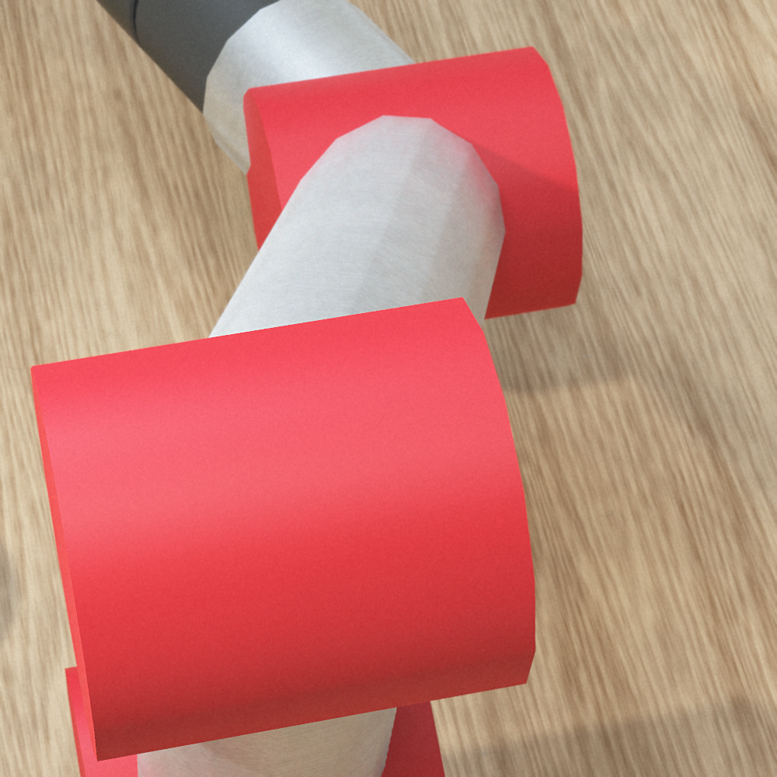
What's the z-distance of the spot at (673, 471) from the camera?
From the look of it, the spot at (673, 471) is 95.4 centimeters from the camera.
is the spot at (527, 0) closer than 230 centimeters to the camera
Yes or no?
Yes.
Of the spot at (211, 144) and the spot at (410, 216), which sits deeper in the scene?
Of the pair the spot at (211, 144) and the spot at (410, 216), the one farther out is the spot at (211, 144).
depth of the spot at (679, 566)
The photo places the spot at (679, 566) at a depth of 92.8 centimeters.
The spot at (527, 0) and the spot at (679, 566): distance?
The actual distance between the spot at (527, 0) and the spot at (679, 566) is close to 27.2 centimeters.
At what distance from the camera does the spot at (538, 236) appear?
The estimated depth of the spot at (538, 236) from the camera is 82.7 centimeters.
How far would I have to move to get from the spot at (538, 236) to the spot at (318, 155) in a straight line?
distance from the spot at (538, 236) to the spot at (318, 155) is roughly 6.8 centimeters
Between the spot at (410, 216) and the spot at (211, 144), what's the distance?
Measured in 3D, the distance from the spot at (410, 216) to the spot at (211, 144) is 34.5 centimeters.
